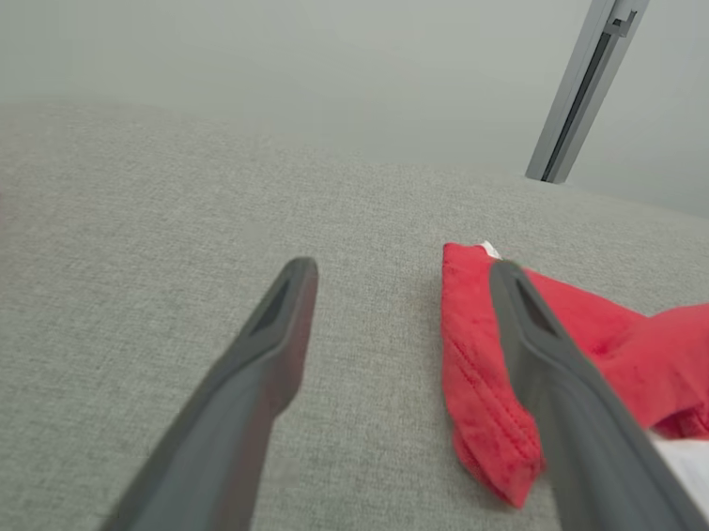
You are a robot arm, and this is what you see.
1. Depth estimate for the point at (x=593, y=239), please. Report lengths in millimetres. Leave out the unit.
302
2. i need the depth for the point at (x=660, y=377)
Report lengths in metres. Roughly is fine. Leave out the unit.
0.15
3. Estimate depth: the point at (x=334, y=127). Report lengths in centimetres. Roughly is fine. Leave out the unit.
70
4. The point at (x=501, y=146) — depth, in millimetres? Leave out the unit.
679
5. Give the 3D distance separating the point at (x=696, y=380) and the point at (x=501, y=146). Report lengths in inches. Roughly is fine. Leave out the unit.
23
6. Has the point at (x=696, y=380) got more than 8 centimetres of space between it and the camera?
Yes.
